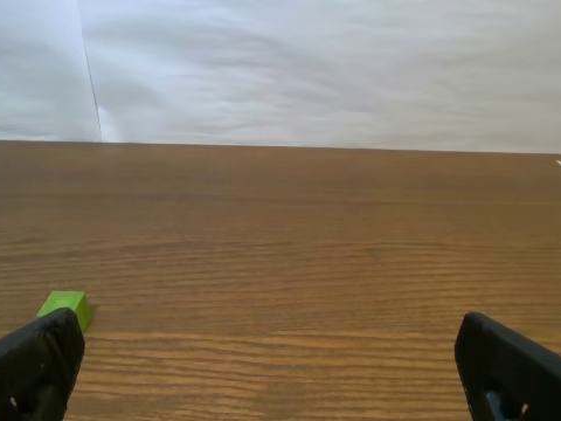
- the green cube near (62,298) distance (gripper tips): 26.5 cm.
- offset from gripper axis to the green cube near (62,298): Left by 16.7 cm and down by 12.9 cm.
